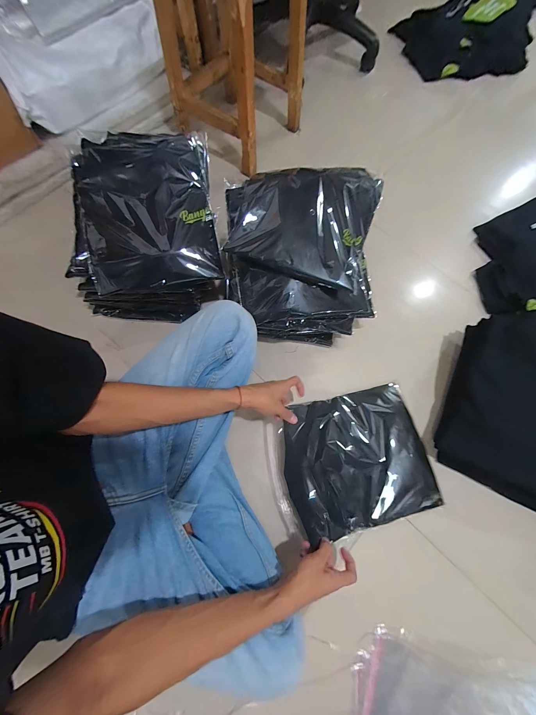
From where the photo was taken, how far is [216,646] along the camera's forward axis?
351mm

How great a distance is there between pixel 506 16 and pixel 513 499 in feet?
6.857

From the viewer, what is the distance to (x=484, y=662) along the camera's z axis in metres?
0.491

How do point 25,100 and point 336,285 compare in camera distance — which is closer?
point 336,285

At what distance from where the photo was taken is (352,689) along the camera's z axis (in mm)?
476

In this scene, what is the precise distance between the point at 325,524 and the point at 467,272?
2.595ft

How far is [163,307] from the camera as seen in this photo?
68.7 centimetres

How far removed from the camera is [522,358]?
586mm

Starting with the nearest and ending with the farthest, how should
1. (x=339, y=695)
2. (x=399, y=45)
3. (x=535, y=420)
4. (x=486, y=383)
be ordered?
(x=339, y=695)
(x=535, y=420)
(x=486, y=383)
(x=399, y=45)

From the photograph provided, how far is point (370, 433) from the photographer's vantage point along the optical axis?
0.606 m

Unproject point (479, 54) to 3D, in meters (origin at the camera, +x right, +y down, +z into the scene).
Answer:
(0.878, -1.258, 1.110)

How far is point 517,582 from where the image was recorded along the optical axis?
0.537m

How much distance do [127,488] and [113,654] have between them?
0.612ft

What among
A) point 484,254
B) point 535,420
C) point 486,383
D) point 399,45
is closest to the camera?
point 535,420

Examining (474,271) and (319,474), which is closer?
(319,474)

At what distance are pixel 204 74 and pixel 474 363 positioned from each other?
3.753 feet

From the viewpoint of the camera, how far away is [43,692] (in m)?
0.268

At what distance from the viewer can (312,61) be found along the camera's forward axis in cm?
113.4

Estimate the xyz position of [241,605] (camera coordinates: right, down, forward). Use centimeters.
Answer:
(-3.8, 35.8, 38.6)

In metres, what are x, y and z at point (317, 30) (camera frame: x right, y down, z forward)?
(0.220, -1.454, 1.188)

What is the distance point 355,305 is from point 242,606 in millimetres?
544

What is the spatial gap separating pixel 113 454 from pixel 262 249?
462 mm
